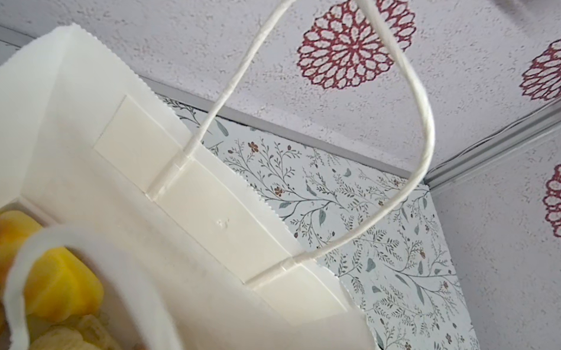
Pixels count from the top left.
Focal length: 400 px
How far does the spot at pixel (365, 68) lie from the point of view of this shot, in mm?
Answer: About 651 millimetres
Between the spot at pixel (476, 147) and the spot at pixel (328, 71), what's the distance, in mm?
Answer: About 451 millimetres
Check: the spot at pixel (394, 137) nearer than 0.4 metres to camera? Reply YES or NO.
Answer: NO
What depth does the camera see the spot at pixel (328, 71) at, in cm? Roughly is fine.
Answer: About 64 centimetres
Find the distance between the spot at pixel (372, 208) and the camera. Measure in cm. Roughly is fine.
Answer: About 76 centimetres
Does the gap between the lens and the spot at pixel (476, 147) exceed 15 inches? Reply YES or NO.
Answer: YES
